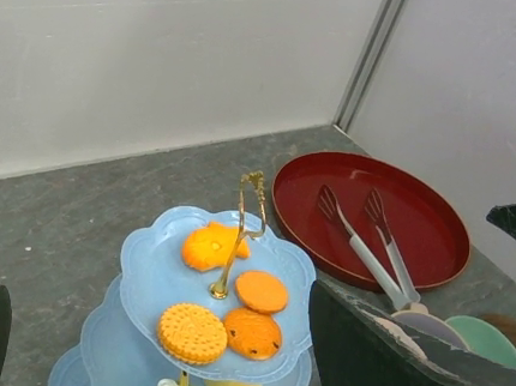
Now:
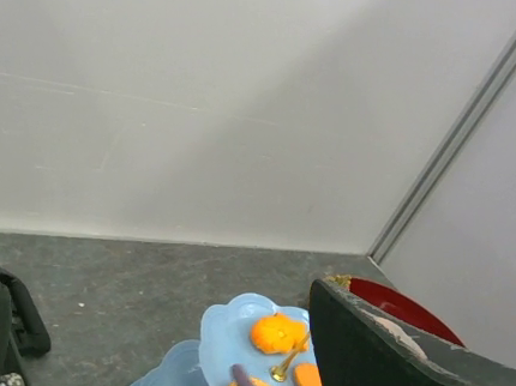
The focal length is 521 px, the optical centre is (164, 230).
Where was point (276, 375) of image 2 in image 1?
[216, 293]
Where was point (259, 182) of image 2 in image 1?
[197, 71]
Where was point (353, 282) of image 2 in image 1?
[319, 157]
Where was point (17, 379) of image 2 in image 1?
out of view
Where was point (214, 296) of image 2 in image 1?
[171, 206]
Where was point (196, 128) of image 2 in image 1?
[109, 27]
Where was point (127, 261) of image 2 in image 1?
[72, 190]
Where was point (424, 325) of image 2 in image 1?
[399, 185]
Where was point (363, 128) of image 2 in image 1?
out of view
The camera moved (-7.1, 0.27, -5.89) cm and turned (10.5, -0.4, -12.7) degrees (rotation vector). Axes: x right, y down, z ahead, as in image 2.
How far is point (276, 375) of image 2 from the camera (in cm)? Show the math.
In image 1: (216, 293)
Lens distortion: small
Corrected for the turn = (216, 293) rotated by (-10.5, 0.4, 12.7) degrees = (195, 403)
Shift in x = 195 - 276 = -81 px
Pixels from centre = 195 - 164 = 31 px
Depth = (focal length * move right - pixels from centre * move ahead) / shift = (521 * (-7.1) - 31 * (-5.89)) / (-81) = (-3699.1 - (-182.59)) / (-81) = -3516.51 / (-81) = 43.4 cm
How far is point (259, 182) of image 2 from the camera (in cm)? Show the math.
In image 1: (197, 71)
Lens distortion: small
Corrected for the turn = (197, 71) rotated by (-10.5, 0.4, 12.7) degrees = (222, 181)
Shift in x = 222 - 259 = -37 px
Pixels from centre = 222 - 164 = 58 px
Depth = (focal length * move right - pixels from centre * move ahead) / shift = (521 * (-7.1) - 58 * (-5.89)) / (-37) = (-3699.1 - (-341.62)) / (-37) = -3357.48 / (-37) = 90.7 cm
